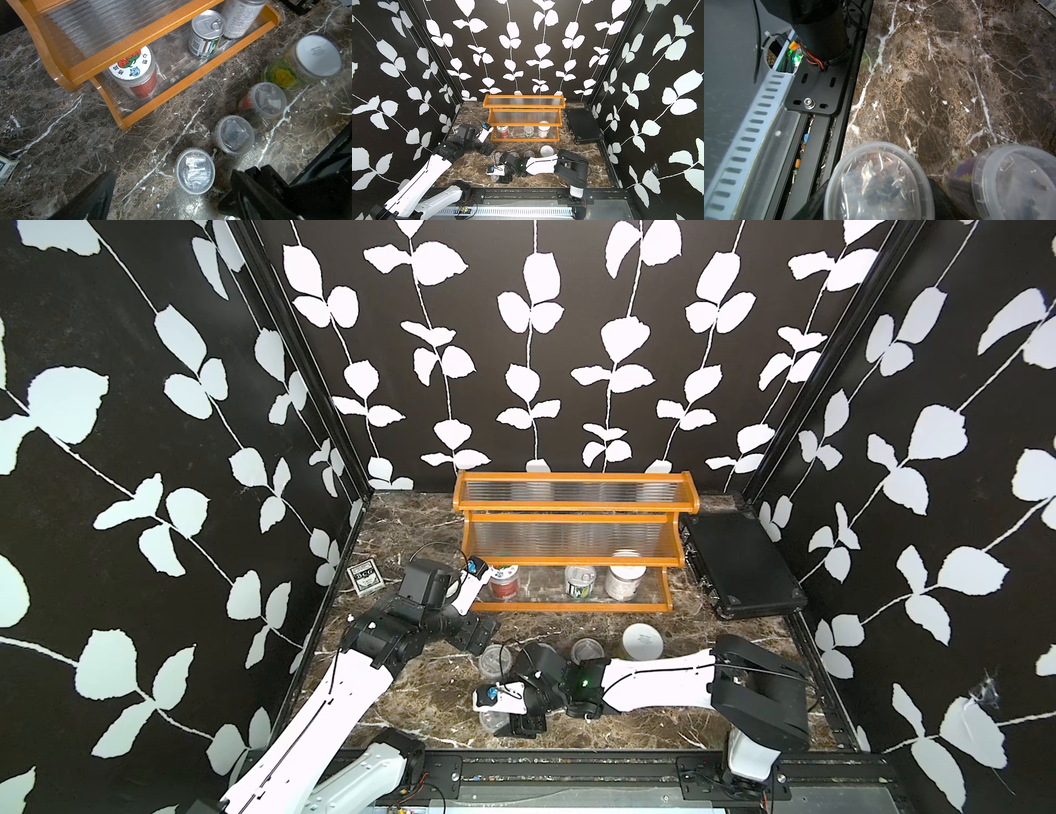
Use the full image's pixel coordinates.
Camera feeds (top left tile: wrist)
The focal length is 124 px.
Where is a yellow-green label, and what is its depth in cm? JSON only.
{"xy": [282, 75], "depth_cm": 26.7}
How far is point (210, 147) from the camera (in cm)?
28.0
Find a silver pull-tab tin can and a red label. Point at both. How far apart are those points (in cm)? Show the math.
Silver pull-tab tin can: at (206, 34), depth ≈ 26.3 cm
Red label: at (246, 103), depth ≈ 26.1 cm
Gap across the image ≈ 16.2 cm
Depth gap = 26.3 − 26.1 = 0.2 cm
Distance = √(gap across the image² + depth gap²) = √(16.2² + 0.2²) = 16.2 cm
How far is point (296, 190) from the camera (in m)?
0.148
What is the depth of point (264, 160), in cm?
27.6
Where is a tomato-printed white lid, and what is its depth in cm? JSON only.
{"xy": [133, 76], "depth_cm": 20.4}
